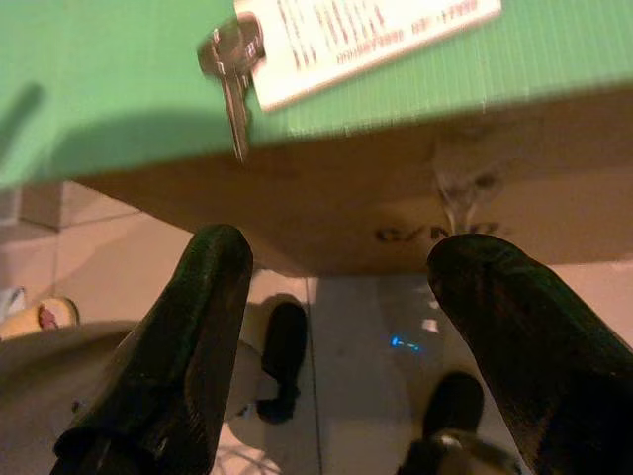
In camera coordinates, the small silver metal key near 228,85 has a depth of 14.3 centimetres.
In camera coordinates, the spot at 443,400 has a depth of 53.4 centimetres.
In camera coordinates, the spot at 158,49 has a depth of 17.1 centimetres.
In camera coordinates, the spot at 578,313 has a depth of 6.6 centimetres.
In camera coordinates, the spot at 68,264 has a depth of 81.4 centimetres.
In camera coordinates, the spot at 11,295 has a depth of 82.3 centimetres.
